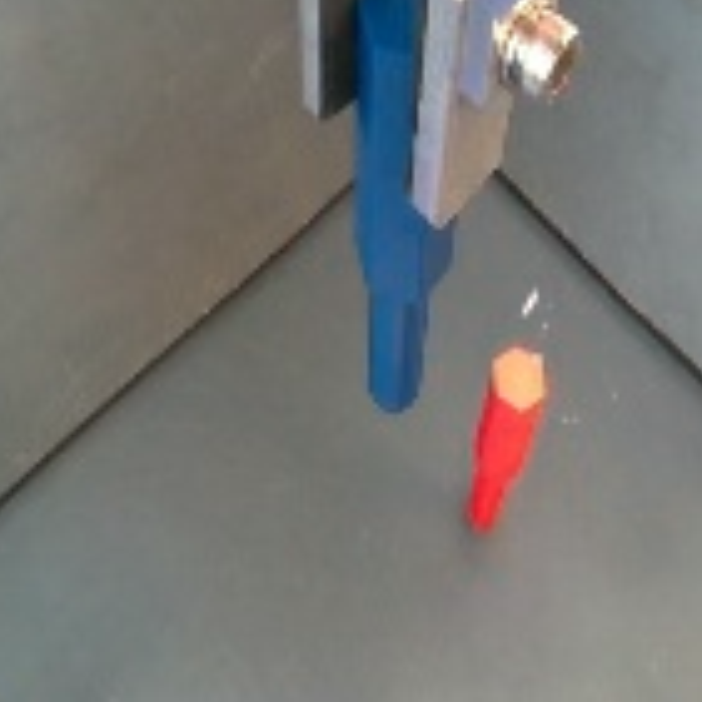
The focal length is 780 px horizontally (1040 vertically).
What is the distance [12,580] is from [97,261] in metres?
0.125

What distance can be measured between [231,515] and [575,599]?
0.172 metres

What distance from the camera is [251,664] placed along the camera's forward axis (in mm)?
370

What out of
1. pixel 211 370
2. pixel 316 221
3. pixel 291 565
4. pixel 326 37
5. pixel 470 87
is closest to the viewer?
pixel 470 87

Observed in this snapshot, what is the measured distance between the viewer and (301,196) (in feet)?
1.518

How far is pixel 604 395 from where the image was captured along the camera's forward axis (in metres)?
0.431

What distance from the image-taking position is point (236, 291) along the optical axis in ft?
1.491

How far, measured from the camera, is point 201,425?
41.9cm

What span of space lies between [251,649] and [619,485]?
197 millimetres

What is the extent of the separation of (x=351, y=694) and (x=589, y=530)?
13.5 centimetres

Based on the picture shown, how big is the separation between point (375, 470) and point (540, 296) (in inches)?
5.09

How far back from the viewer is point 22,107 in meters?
0.375

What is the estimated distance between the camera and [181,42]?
0.413 meters

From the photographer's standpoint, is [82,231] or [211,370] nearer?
[82,231]

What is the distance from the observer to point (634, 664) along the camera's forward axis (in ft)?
1.222

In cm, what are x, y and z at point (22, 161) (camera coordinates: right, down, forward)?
(-16.2, -7.0, 37.8)

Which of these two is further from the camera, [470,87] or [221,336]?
[221,336]

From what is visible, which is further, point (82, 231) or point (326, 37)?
point (82, 231)

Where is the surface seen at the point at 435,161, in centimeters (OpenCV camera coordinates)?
(1.5, -2.5, 13.4)

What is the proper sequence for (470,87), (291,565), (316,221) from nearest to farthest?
(470,87) < (291,565) < (316,221)

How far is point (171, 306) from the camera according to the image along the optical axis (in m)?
0.428

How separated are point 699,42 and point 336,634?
298 millimetres

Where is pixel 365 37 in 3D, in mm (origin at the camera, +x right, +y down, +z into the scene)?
(3, -44, 145)
